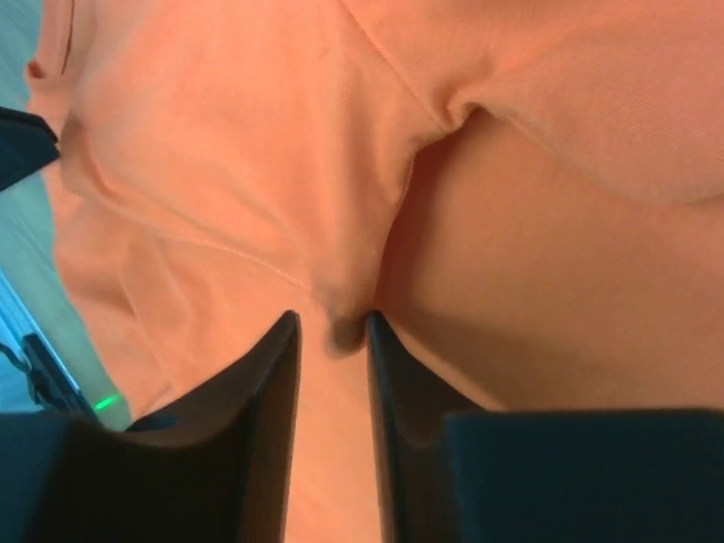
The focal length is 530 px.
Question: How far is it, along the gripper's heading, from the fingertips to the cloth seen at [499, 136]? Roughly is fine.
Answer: The approach-axis offset between the TCP and the cloth seen at [499, 136] is 15 millimeters.

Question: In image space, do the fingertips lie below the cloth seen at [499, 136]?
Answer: Yes.

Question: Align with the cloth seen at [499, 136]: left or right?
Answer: Measured against the claw, the cloth seen at [499, 136] lies right.

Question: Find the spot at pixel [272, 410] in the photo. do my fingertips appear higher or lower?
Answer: The fingertips are higher in the photo.

